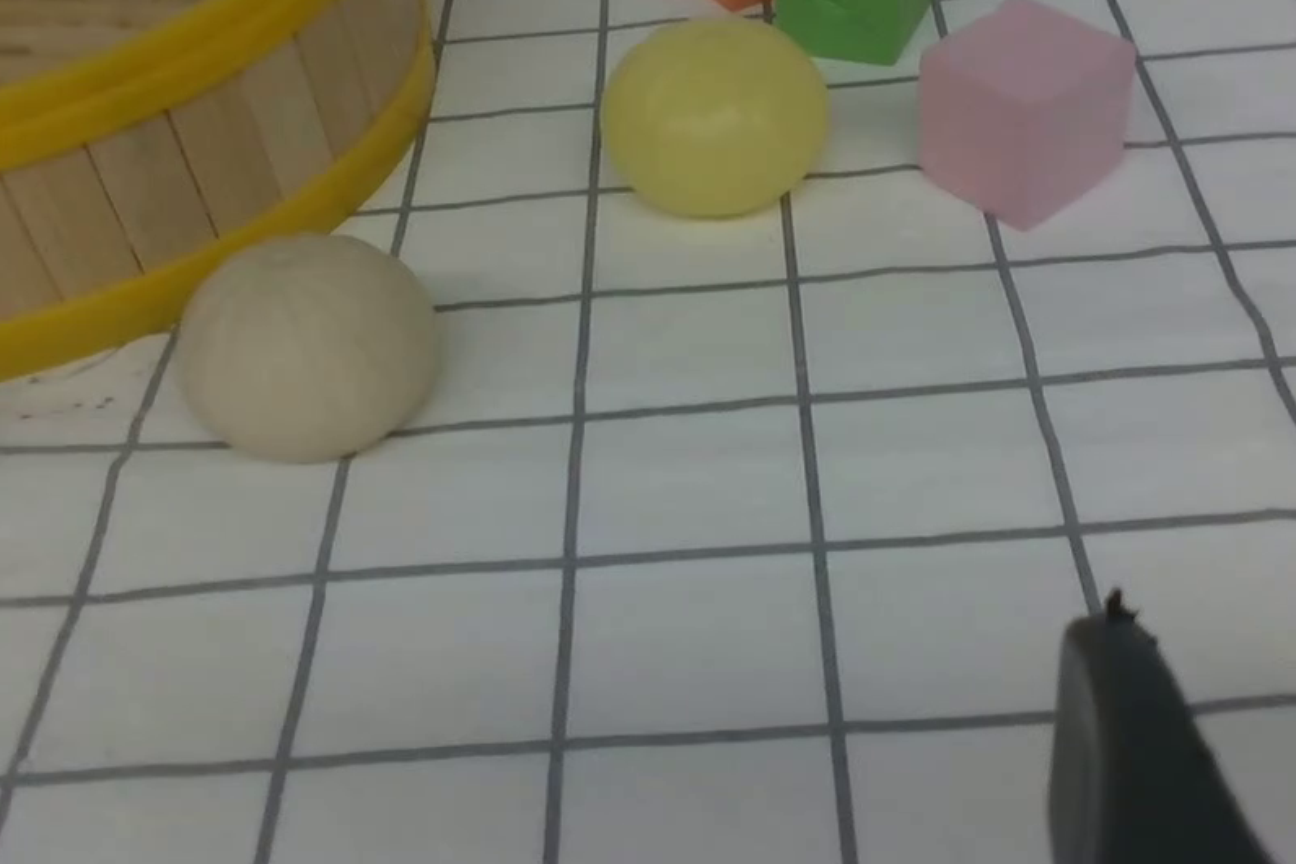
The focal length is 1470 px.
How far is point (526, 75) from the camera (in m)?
0.420
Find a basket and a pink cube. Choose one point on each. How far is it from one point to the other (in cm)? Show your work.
Basket: pixel (145, 101), depth ≈ 32.3 cm
Pink cube: pixel (1028, 77), depth ≈ 33.6 cm
Offset across the image ≈ 19.6 cm
Depth offset = 33.6 - 32.3 = 1.3 cm
Total distance = sqrt(offset across the image^2 + depth offset^2) = sqrt(19.6^2 + 1.3^2) = 19.6 cm
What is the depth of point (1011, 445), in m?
0.300
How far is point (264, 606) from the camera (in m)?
0.287
